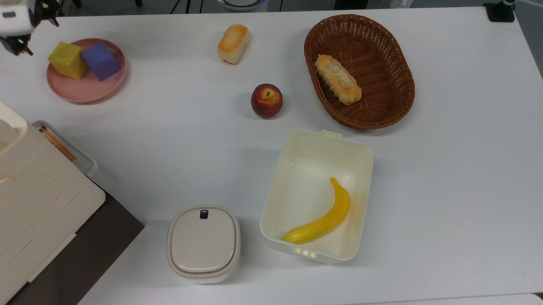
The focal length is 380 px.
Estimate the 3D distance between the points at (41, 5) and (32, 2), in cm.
10.1
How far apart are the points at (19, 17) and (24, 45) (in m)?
0.156
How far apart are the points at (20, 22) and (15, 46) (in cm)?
13.6
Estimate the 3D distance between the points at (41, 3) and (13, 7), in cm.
13.7
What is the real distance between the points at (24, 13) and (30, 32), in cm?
3.5
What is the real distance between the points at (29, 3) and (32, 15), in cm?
2.3
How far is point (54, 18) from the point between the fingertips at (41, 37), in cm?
5.9
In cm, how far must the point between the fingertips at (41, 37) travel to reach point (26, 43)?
6.6
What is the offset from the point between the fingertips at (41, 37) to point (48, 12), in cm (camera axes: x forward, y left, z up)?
-3.3, -3.7, 4.8
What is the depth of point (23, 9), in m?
0.705
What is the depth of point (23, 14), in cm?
70.6
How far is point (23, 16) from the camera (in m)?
0.706
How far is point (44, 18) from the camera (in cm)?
84.0
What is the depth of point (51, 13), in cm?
86.0
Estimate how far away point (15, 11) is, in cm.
70.1
